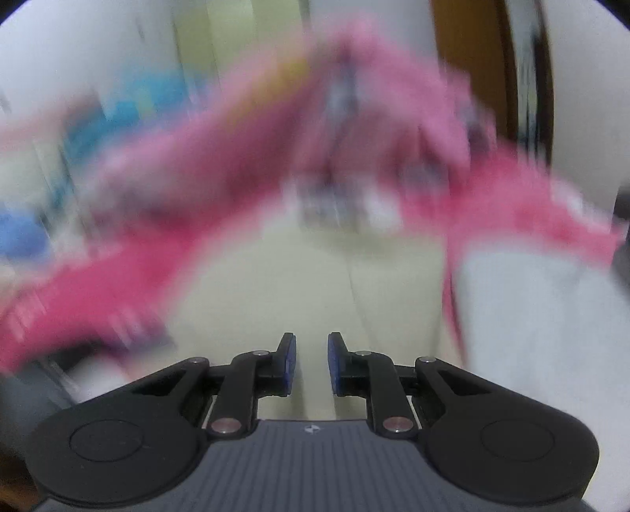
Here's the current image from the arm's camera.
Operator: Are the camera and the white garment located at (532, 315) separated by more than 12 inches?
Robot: No.
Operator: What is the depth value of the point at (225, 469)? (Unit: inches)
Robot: 1.8 inches.
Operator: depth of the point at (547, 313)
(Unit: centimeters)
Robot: 16.7 centimeters.
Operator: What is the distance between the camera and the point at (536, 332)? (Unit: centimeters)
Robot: 15.6 centimeters.
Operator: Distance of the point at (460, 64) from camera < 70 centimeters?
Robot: No.
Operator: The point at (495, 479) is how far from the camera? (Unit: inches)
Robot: 1.4 inches.
